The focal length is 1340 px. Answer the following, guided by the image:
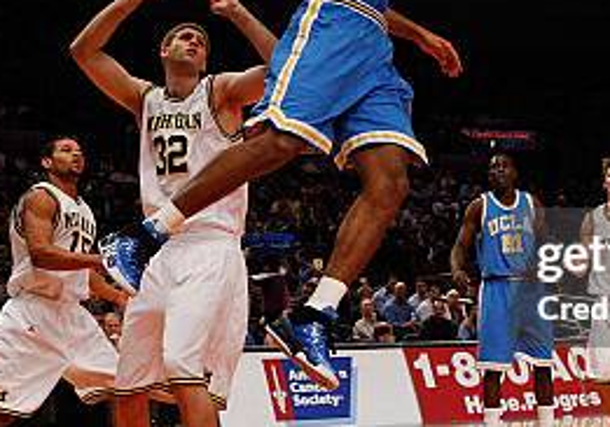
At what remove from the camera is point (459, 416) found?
50.2 feet

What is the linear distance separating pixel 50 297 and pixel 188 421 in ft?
5.71

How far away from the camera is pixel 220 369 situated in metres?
5.88

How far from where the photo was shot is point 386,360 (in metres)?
15.1

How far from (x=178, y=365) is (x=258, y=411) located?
28.1ft

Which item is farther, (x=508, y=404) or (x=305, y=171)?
(x=305, y=171)

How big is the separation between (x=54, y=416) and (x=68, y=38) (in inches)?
593

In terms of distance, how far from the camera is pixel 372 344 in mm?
15209

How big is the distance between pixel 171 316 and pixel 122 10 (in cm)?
151

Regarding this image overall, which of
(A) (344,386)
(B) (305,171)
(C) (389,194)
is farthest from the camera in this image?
(B) (305,171)

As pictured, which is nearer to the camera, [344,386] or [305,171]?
[344,386]

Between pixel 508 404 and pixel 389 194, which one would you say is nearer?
pixel 389 194

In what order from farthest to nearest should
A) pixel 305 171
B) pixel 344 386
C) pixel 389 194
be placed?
pixel 305 171 → pixel 344 386 → pixel 389 194

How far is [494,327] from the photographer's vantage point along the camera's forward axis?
9.94 meters

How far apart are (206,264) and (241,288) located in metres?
0.24

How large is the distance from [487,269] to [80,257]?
411 cm

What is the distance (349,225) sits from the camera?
483 centimetres

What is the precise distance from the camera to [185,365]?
556 centimetres

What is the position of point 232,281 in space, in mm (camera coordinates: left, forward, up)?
(308, 5796, -288)

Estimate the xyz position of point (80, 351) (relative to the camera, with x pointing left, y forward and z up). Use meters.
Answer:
(1.16, 7.11, -0.71)

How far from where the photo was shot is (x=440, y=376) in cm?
1545

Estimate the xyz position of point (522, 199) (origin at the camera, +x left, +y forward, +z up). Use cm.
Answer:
(-164, 1002, 10)

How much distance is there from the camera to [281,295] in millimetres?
15785
